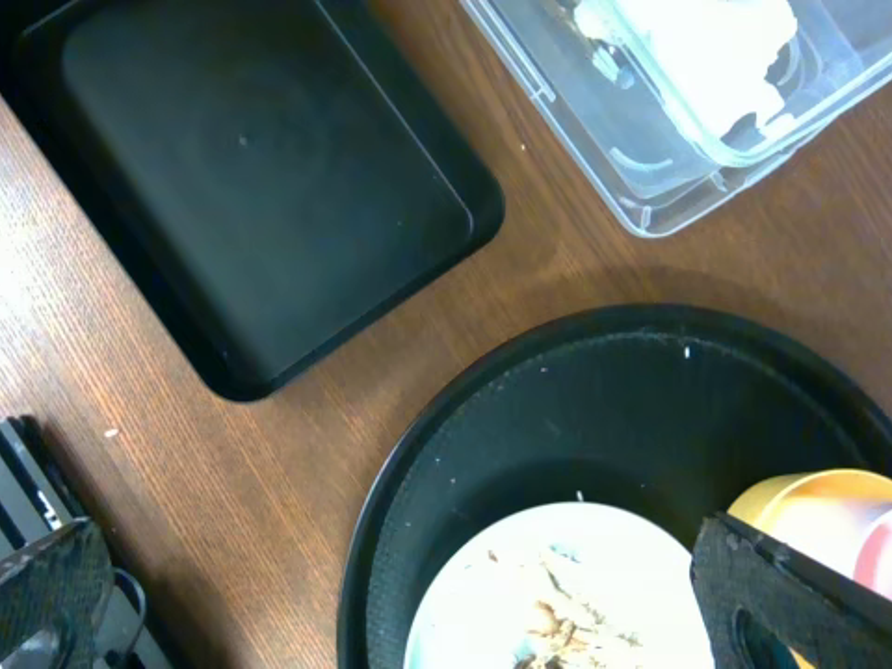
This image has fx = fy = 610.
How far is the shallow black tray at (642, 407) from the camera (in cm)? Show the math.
True size ≈ 30.7 cm
Opposite edges: (355, 533), (846, 378)
Size in pixels = √((846 - 355)² + (533 - 378)²) = 515 px
Distance from the camera = focal length × true size / size in pixels = 610 × 30.7 / 515 = 36.4 cm
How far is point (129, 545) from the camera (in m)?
0.341
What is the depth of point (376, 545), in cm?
34.7
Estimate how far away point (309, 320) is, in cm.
35.3
